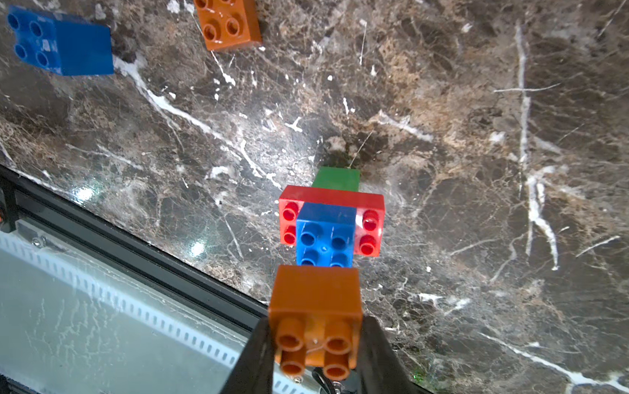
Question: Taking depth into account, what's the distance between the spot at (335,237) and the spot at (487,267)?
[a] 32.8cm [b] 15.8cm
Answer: b

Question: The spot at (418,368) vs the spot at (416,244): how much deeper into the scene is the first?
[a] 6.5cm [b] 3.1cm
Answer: a

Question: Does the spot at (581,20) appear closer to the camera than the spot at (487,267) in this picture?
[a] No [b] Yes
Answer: b

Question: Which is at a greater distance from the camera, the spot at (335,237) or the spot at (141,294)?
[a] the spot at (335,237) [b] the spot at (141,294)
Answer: b

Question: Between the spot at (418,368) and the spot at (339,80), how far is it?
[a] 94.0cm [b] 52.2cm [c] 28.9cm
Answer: c

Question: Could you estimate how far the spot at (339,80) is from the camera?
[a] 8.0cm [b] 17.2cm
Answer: b

